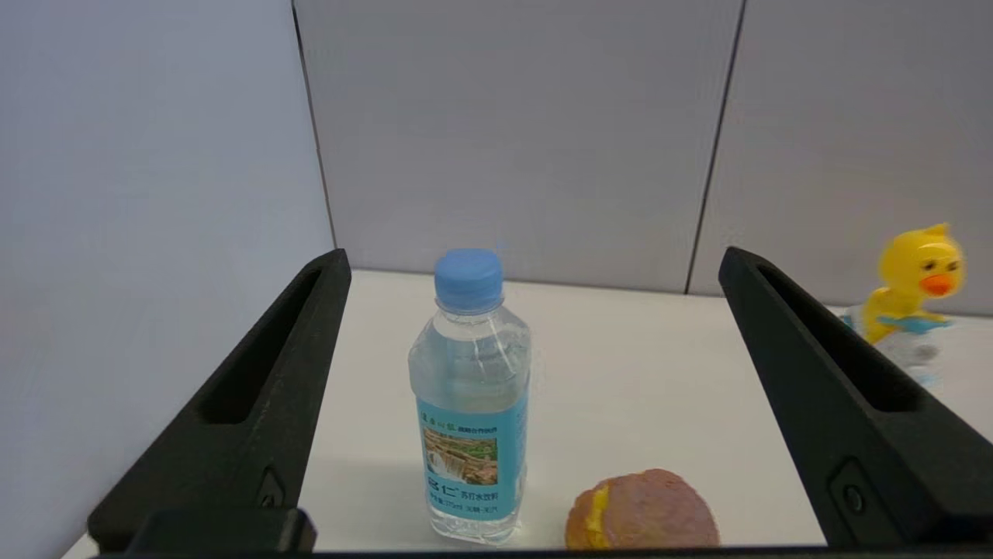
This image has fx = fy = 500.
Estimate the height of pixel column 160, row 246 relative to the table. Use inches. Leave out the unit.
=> 5.1
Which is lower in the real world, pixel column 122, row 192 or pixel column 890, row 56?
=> pixel column 122, row 192
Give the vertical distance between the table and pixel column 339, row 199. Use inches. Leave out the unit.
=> 3.3
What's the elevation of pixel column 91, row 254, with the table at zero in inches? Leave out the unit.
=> 5.8
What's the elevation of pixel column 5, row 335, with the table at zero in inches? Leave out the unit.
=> 5.0
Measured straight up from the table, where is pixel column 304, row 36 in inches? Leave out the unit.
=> 9.8
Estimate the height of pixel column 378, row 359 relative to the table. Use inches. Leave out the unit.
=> 0.0
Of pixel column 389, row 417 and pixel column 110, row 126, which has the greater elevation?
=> pixel column 110, row 126
